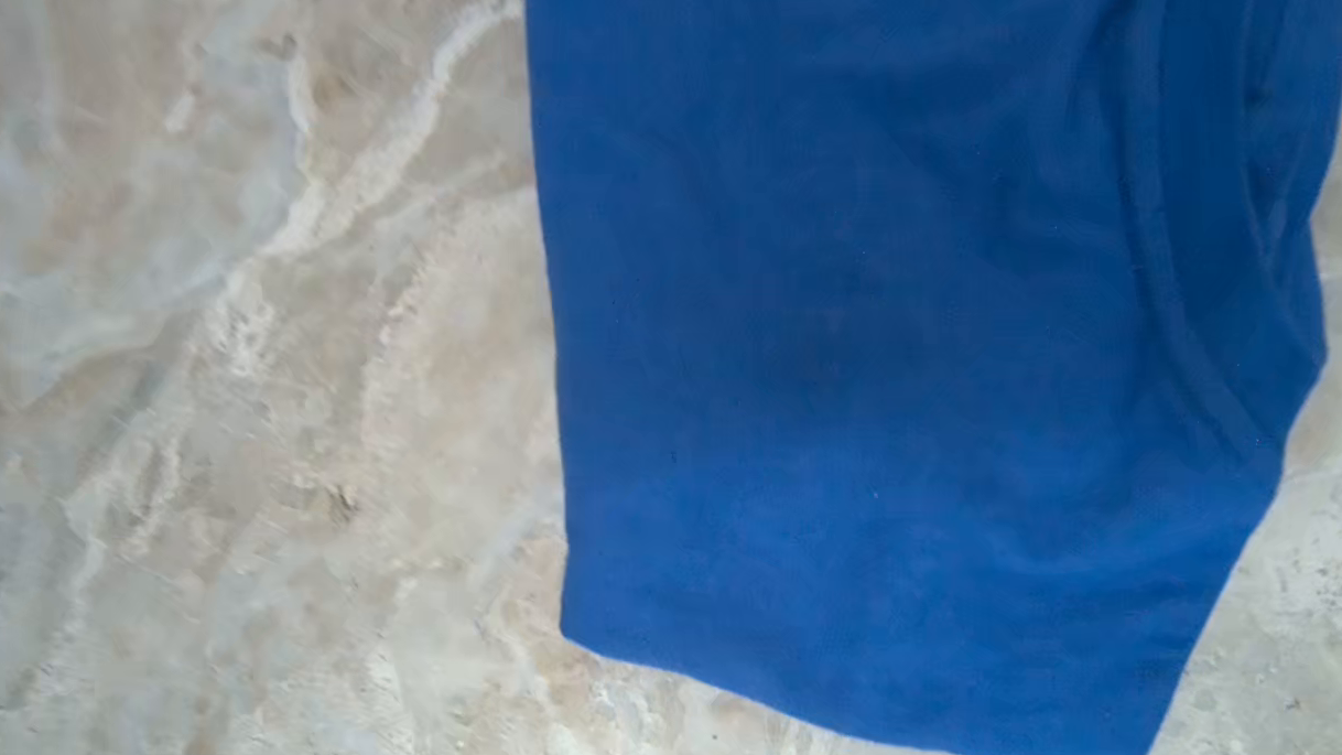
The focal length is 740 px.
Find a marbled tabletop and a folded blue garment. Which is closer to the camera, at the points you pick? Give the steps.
Marbled tabletop: pixel (101, 349), depth ≈ 19.2 cm
Folded blue garment: pixel (902, 225), depth ≈ 16.6 cm
Depths: 16.6 < 19.2
Closer to the camera: folded blue garment
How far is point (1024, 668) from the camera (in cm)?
17.2
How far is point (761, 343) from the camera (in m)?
0.166
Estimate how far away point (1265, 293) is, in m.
0.162
